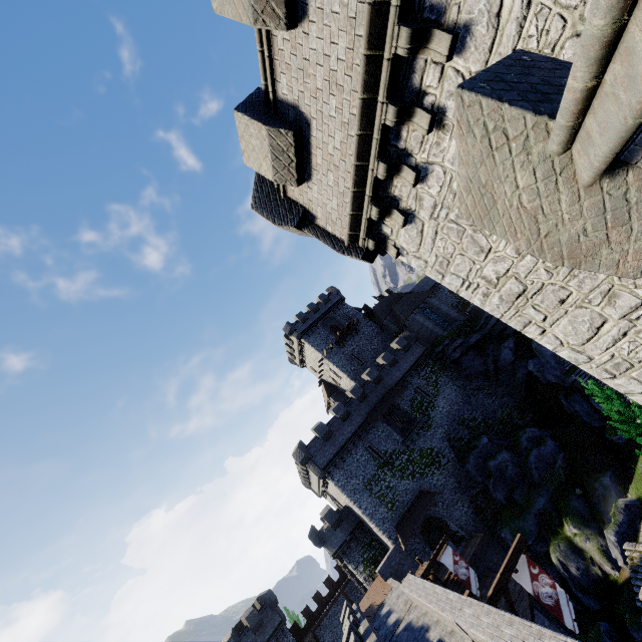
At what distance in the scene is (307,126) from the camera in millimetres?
6914

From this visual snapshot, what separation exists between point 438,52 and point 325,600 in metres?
52.2

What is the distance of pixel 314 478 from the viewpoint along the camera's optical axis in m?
38.7

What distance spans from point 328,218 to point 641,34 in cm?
711

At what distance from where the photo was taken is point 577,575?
74.3 feet

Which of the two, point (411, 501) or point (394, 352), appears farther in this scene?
point (394, 352)

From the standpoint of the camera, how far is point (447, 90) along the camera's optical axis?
16.3ft

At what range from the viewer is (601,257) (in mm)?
3053

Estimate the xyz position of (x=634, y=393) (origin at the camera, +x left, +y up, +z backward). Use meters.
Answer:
(-5.80, -1.35, -5.94)

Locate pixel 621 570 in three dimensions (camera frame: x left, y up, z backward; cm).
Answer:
(-1955, -1622, -2089)

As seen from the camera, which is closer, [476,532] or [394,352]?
[476,532]

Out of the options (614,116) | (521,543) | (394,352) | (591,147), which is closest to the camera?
(614,116)

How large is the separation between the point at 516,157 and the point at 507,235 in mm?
815

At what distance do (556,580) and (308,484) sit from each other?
94.5ft

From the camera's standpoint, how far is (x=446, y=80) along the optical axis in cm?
489

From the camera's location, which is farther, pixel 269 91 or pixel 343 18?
pixel 269 91

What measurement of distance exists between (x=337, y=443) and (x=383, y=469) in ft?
17.7

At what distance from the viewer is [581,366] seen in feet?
21.2

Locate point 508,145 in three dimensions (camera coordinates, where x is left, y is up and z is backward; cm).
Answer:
(-176, 165, -303)

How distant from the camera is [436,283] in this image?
6347 cm

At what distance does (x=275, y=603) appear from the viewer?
3766cm

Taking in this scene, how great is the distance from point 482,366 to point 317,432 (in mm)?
21246

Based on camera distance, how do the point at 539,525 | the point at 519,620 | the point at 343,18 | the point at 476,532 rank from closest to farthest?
the point at 343,18, the point at 519,620, the point at 539,525, the point at 476,532
